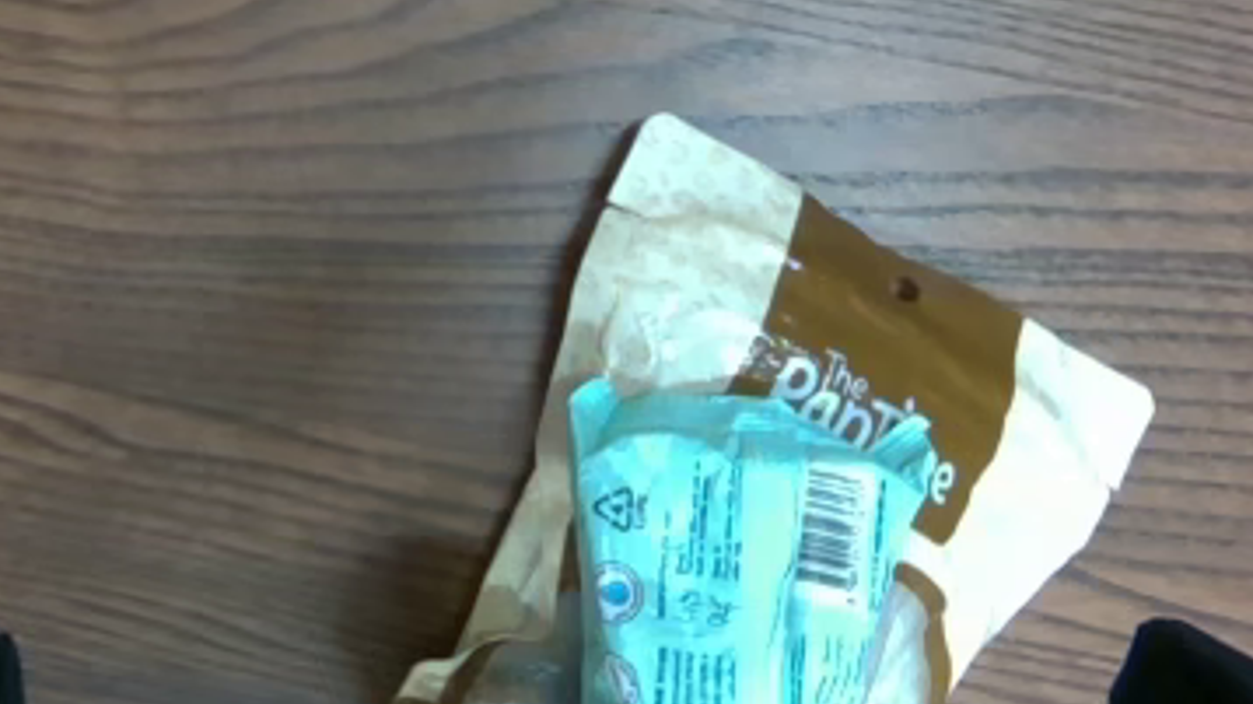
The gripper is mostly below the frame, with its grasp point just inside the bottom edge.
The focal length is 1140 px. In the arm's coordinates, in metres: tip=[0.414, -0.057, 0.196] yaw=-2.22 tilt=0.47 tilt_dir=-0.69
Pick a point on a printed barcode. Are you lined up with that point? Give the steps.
Printed barcode: pixel (838, 495)
Going straight down, the gripper lands at: (522, 414)
Offset right in the picture ≈ 0.068 m
Offset up in the picture ≈ -0.011 m
Picture right, in the arm's axes = (cos(yaw), sin(yaw)) = (cos(-2.22), sin(-2.22)) = (-0.605, -0.797)
Picture up, in the arm's axes = (-sin(yaw), cos(yaw)) = (0.797, -0.605)
Move = offset right · picture right + offset up · picture up = 0.068 · (-0.605, -0.797) + (-0.011) · (0.797, -0.605) = (-0.050, -0.048) m
Goal = tip + move = (0.414, -0.057) + (-0.050, -0.048) = (0.364, -0.105) m
Length of the move = √((-0.050)² + (-0.048)²) = 0.069 m
Lined up (within 0.02 m)? 0.069 ≥ 0.02, so no
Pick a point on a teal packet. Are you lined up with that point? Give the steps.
Teal packet: pixel (743, 516)
Going straight down, the gripper lands at: (522, 414)
Offset right in the picture ≈ 0.047 m
Offset up in the picture ≈ -0.016 m
Picture right, in the arm's axes = (cos(yaw), sin(yaw)) = (cos(-2.22), sin(-2.22)) = (-0.605, -0.797)
Picture up, in the arm's axes = (-sin(yaw), cos(yaw)) = (0.797, -0.605)
Move = offset right · picture right + offset up · picture up = 0.047 · (-0.605, -0.797) + (-0.016) · (0.797, -0.605) = (-0.041, -0.028) m
Goal = tip + move = (0.414, -0.057) + (-0.041, -0.028) = (0.373, -0.085) m
Length of the move = √((-0.041)² + (-0.028)²) = 0.050 m
Lined up (within 0.02 m)? 0.050 ≥ 0.02, so no
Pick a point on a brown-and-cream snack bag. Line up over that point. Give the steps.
Brown-and-cream snack bag: pixel (736, 299)
Going straight down, the gripper lands at: (522, 414)
Offset right in the picture ≈ 0.049 m
Offset up in the picture ≈ 0.030 m
Picture right, in the arm's axes = (cos(yaw), sin(yaw)) = (cos(-2.22), sin(-2.22)) = (-0.605, -0.797)
Picture up, in the arm's axes = (-sin(yaw), cos(yaw)) = (0.797, -0.605)
Move = offset right · picture right + offset up · picture up = 0.049 · (-0.605, -0.797) + 0.030 · (0.797, -0.605) = (-0.006, -0.057) m
Goal = tip + move = (0.414, -0.057) + (-0.006, -0.057) = (0.408, -0.114) m
Length of the move = √((-0.006)² + (-0.057)²) = 0.057 m
Lined up to begin with (within 0.02 m)? 0.057 ≥ 0.02, so no
